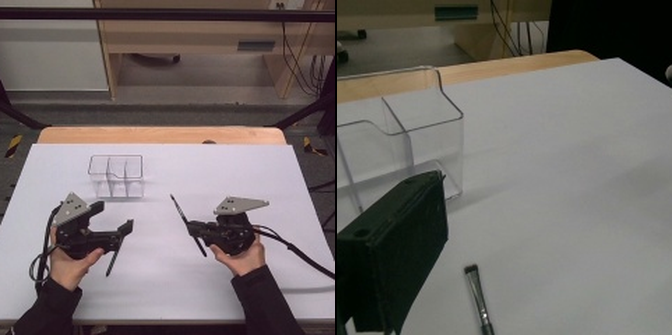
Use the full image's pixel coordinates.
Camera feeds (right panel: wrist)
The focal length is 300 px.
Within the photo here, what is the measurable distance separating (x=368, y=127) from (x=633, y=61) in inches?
56.82

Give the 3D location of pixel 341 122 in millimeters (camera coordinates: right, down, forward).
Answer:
(-121, -34, 244)

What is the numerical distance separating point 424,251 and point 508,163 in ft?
0.813

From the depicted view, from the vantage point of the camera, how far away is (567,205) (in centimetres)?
29.1

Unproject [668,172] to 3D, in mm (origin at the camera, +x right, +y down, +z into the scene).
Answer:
(198, 6, 343)

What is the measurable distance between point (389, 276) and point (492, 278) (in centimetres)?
17.4

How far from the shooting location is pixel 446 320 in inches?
8.13

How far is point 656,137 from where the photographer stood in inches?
15.65

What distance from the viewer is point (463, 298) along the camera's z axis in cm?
21.9

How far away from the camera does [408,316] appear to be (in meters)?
0.210

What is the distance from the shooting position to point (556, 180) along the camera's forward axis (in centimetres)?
31.6

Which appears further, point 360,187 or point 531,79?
point 531,79

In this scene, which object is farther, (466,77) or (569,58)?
(569,58)

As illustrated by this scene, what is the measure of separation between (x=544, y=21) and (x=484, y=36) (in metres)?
0.403

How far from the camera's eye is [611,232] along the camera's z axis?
270 millimetres

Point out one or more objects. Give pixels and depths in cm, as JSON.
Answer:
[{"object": "flat brush", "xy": [478, 307], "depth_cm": 21.3}]

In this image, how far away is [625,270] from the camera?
0.793ft

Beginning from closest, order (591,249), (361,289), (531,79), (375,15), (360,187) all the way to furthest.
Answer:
1. (361,289)
2. (360,187)
3. (591,249)
4. (531,79)
5. (375,15)
